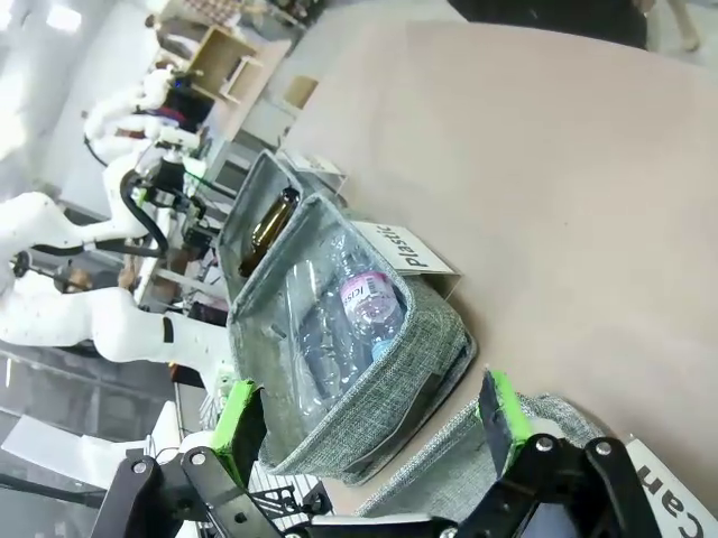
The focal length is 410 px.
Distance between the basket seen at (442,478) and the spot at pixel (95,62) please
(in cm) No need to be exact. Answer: 505
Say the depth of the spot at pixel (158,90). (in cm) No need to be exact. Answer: 194
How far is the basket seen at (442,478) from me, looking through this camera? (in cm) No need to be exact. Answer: 30
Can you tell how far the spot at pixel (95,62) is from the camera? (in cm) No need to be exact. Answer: 341
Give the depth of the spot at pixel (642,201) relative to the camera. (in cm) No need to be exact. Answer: 27
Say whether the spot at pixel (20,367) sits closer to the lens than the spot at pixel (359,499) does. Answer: No.
